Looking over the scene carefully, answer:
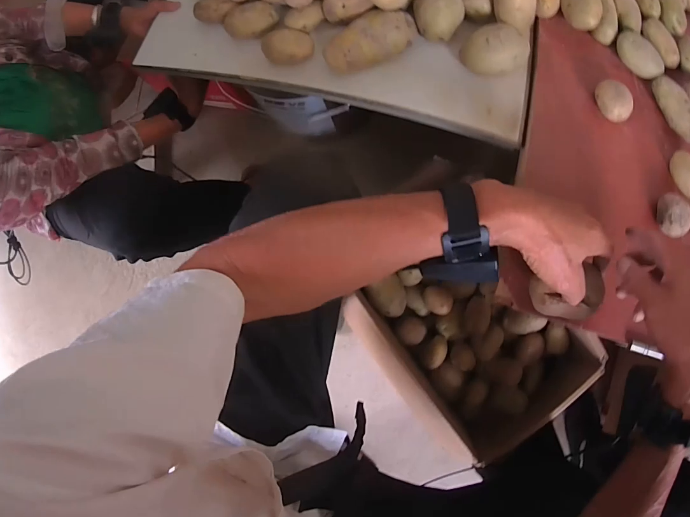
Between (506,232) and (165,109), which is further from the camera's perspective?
(165,109)

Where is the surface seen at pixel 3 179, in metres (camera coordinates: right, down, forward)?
(-0.439, -0.099, 0.355)

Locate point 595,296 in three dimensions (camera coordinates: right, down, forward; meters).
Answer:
(0.259, 0.042, 0.340)

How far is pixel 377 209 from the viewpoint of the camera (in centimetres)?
27.9

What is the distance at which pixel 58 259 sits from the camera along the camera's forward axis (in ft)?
3.01

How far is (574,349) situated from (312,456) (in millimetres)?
499

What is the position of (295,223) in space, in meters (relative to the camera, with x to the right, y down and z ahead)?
(-0.036, -0.026, 0.287)

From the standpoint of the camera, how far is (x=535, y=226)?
0.875 ft

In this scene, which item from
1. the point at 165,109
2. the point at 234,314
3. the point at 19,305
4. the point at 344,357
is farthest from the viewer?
the point at 19,305

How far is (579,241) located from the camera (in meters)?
0.28

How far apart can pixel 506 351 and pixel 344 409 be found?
0.38 metres

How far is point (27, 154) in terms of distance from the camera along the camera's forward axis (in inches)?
15.59

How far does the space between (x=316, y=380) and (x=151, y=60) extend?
0.53 metres

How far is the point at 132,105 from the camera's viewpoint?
2.886 feet

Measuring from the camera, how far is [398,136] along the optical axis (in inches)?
35.06

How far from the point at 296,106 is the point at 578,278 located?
54.5 cm

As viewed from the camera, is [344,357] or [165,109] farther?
[344,357]

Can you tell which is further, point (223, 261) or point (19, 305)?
point (19, 305)

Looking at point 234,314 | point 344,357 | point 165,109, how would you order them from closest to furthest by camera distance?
point 234,314 < point 165,109 < point 344,357

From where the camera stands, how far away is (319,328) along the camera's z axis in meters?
0.39

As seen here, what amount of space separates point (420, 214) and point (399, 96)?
0.751ft

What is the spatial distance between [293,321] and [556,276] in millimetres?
244

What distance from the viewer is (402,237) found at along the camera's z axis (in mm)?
286
